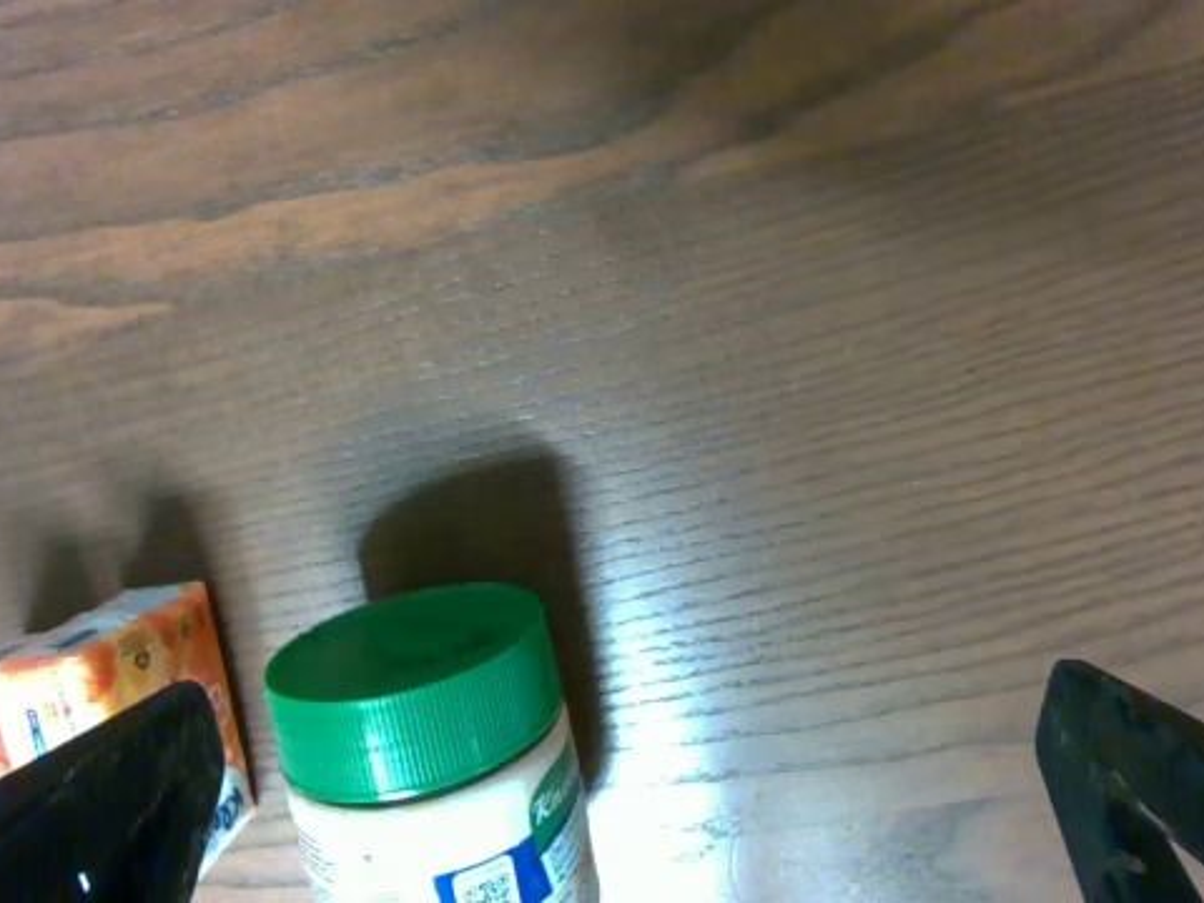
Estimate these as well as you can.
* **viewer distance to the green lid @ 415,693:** 16.2 centimetres
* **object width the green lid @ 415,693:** 6.0 centimetres
